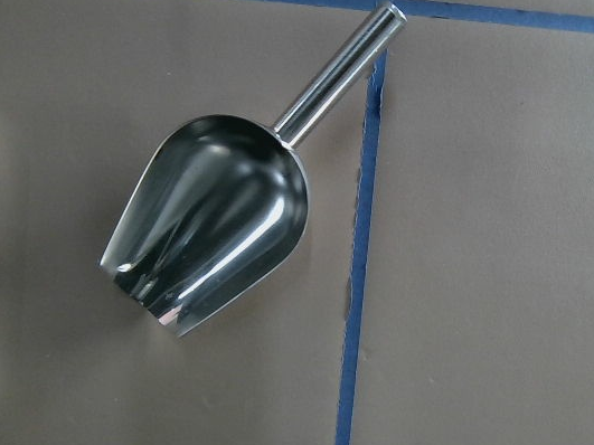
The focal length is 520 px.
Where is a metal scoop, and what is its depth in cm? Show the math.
Pixel: (215, 214)
Edges: (130, 293), (404, 19)
Size in the image = sqrt((404 - 130)^2 + (293 - 19)^2) = 387 px
True size ≈ 23.2 cm
Distance = focal length * true size / size in the image = 520 * 23.2 / 387 = 31.2 cm
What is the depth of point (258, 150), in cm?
29.9
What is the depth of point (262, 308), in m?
0.343
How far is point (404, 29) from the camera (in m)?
0.331
